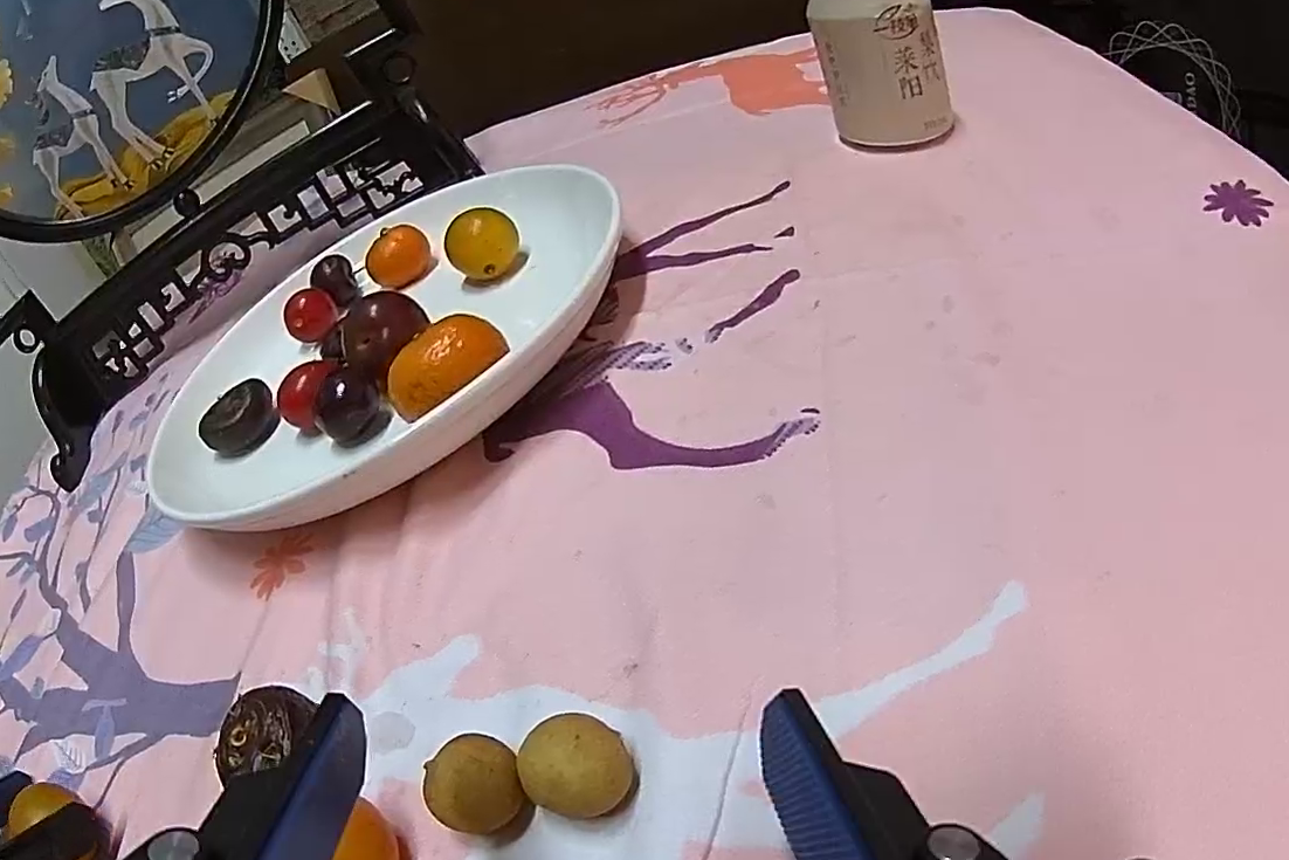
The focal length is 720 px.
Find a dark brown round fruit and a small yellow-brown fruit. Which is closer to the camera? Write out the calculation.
Dark brown round fruit: pixel (386, 317), depth: about 28.1 cm
Small yellow-brown fruit: pixel (574, 766), depth: about 14.7 cm
Compare the depths: 14.7 < 28.1
Closer to the camera: small yellow-brown fruit
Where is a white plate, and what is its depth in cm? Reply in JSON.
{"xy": [567, 217], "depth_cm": 32.6}
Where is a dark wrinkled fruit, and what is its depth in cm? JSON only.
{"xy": [242, 418], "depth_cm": 31.4}
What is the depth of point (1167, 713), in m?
0.110
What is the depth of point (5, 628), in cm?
36.3
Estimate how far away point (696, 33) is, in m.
0.887
